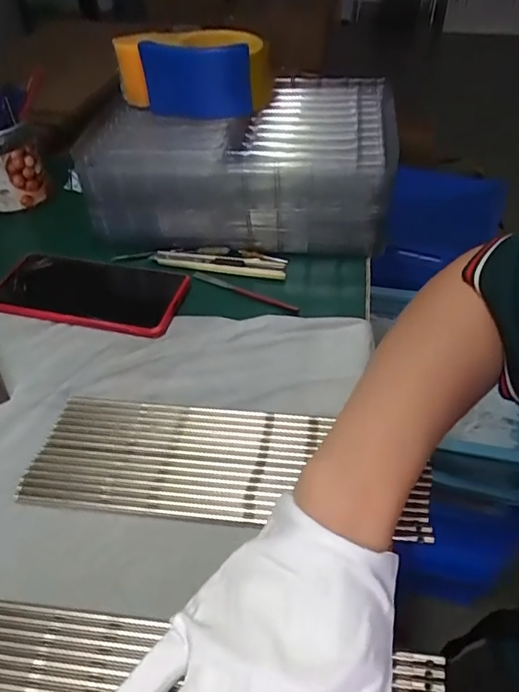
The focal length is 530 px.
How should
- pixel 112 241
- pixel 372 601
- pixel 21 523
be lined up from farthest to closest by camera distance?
pixel 112 241
pixel 21 523
pixel 372 601

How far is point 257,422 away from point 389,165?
0.235 m

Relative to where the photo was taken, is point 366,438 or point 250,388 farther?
point 250,388

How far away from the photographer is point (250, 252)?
0.507 m

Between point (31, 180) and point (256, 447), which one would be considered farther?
point (31, 180)

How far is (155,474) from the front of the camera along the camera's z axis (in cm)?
34.1

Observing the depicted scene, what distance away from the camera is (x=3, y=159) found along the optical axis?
20.28 inches

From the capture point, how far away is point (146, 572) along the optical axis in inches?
11.84

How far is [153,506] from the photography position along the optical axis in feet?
1.070

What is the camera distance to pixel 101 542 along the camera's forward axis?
31.5cm

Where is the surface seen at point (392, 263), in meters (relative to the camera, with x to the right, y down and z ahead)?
(0.322, -0.200, 1.285)

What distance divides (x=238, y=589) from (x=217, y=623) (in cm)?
1.8

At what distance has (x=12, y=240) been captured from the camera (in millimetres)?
586

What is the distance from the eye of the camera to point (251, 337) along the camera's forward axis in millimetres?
419

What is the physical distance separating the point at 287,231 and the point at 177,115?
0.152 m

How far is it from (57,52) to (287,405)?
0.653 m

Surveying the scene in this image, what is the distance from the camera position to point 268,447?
0.353 m

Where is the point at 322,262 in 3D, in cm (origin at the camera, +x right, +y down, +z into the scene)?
(5.9, -7.9, 49.7)

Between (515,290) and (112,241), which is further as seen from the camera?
(112,241)

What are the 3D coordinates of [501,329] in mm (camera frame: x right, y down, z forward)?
(138, -10, 301)

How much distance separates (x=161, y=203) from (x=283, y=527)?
0.320 meters

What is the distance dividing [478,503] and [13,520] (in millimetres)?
635

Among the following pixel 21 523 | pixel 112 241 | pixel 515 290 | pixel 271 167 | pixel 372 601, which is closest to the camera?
pixel 372 601
